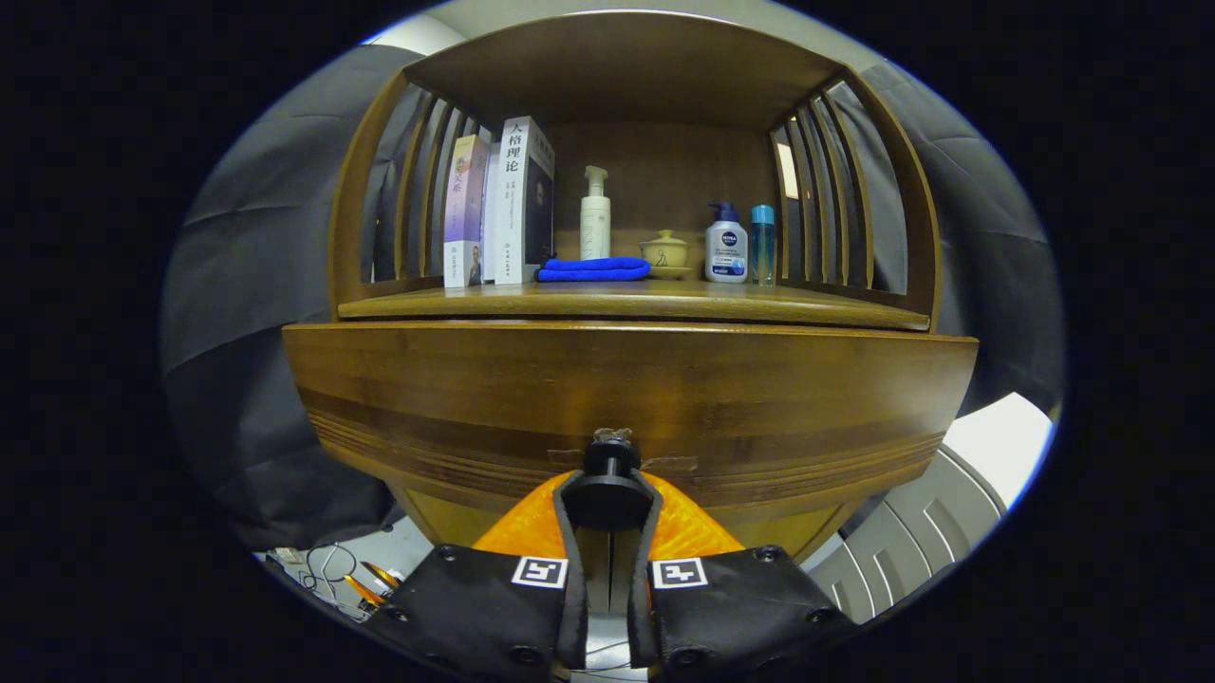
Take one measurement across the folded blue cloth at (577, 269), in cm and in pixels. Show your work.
True size ≈ 13.4 cm
Edges: (538, 270), (650, 269)
Size in the image = √((650 - 538)² + (270 - 269)²) = 112 px
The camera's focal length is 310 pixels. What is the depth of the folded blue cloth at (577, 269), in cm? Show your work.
Depth = focal length · true size / size in the image = 310 · 13.4 / 112 = 37.1 cm
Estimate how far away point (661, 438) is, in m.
0.142
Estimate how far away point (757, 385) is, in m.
0.130
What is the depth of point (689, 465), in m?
0.146
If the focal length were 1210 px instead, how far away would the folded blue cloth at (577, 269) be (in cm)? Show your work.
Depth = focal length · true size / size in the image = 1210 · 13.4 / 112 = 144.8 cm
